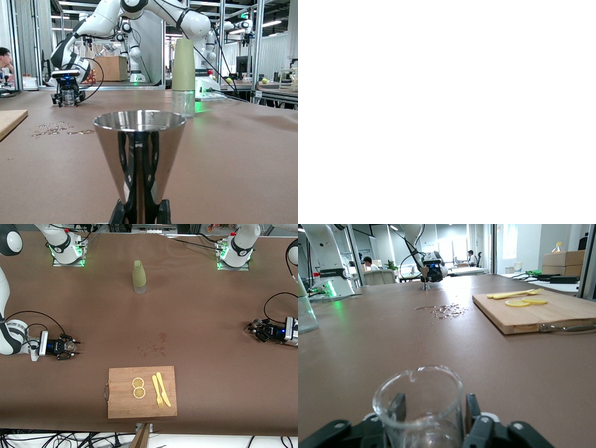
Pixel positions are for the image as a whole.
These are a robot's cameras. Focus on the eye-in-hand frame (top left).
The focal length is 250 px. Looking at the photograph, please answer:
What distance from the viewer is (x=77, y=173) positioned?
350 mm

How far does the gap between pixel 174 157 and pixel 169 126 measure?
0.066 feet

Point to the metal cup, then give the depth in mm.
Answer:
[139,155], 108 mm

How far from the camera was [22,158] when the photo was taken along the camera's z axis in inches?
15.98

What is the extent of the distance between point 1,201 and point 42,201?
45mm

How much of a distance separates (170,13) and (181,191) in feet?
3.146

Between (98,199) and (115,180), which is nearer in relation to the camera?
(115,180)

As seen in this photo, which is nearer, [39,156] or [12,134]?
[39,156]

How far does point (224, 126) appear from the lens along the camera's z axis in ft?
2.099

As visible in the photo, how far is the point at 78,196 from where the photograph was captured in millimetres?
283

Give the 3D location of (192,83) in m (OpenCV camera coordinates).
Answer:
(0.132, -0.084, 0.747)

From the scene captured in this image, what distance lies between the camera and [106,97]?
1.351 meters

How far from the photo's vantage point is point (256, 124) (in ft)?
2.181

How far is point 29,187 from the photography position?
1.011 feet

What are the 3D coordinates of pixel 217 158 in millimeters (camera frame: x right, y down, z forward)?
(113, 76, 405)

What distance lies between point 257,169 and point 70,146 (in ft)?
1.087

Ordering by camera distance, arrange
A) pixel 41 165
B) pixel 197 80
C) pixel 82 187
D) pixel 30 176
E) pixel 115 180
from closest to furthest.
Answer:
pixel 115 180
pixel 82 187
pixel 30 176
pixel 41 165
pixel 197 80

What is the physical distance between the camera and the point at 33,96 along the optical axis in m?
1.423
